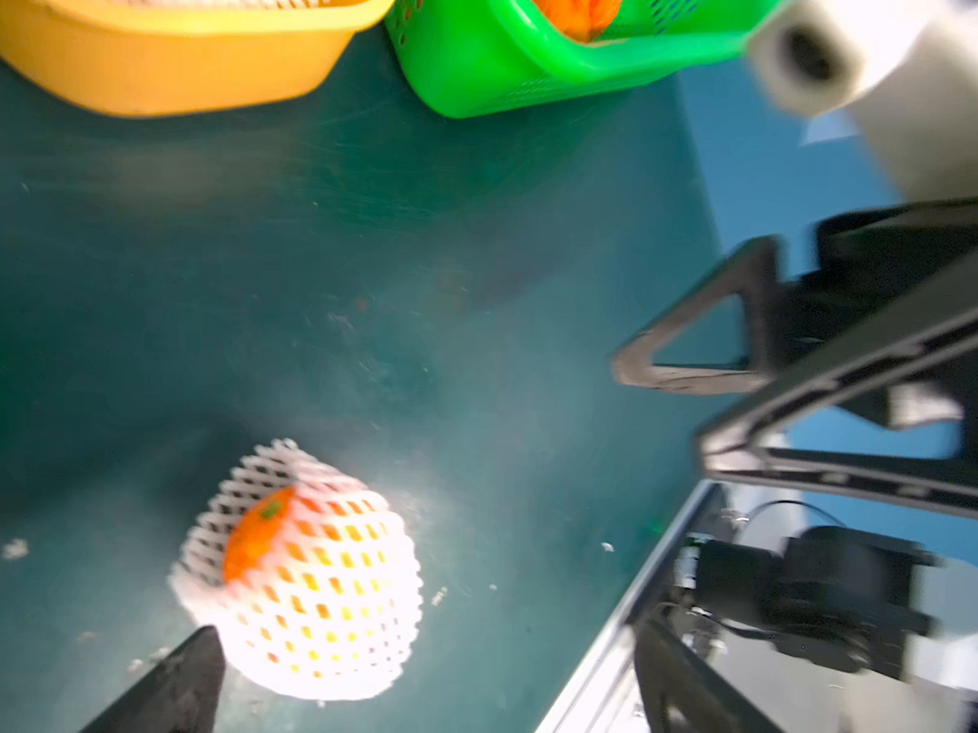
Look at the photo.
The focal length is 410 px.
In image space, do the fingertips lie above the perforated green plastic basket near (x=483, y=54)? no
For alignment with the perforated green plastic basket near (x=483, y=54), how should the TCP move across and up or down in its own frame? right 2.5 cm, up 13.2 cm
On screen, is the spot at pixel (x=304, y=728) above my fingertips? no
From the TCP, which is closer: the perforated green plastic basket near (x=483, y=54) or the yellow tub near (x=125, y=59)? yellow tub
